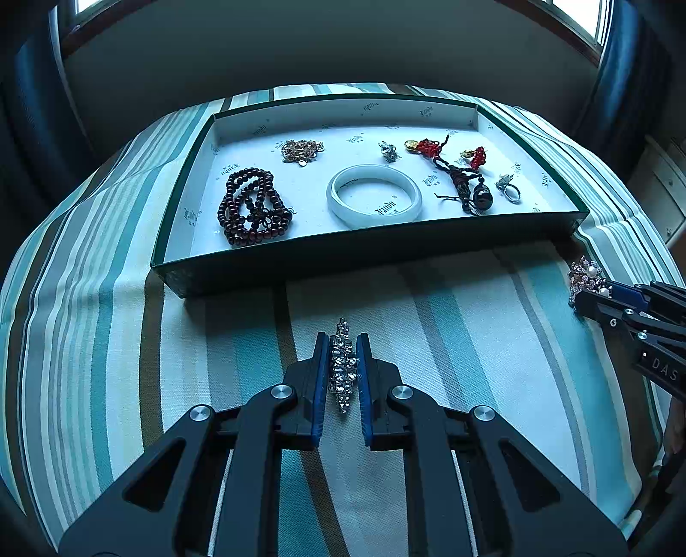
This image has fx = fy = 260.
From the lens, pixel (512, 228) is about 14.8 cm away.
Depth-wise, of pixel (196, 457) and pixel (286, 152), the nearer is pixel (196, 457).
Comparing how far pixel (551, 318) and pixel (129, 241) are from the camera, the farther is pixel (129, 241).
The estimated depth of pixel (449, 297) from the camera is 14.6 cm.
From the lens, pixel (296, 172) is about 20.7 cm away.
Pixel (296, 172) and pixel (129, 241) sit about 15.8 cm from each other.
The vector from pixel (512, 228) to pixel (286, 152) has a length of 19.4 cm.
